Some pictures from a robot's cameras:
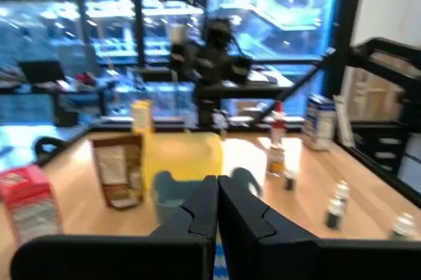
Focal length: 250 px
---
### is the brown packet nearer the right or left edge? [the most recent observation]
left

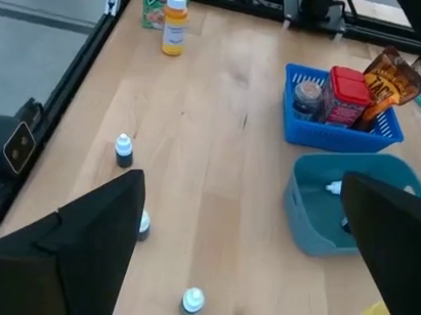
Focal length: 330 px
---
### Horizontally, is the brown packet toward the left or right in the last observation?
right

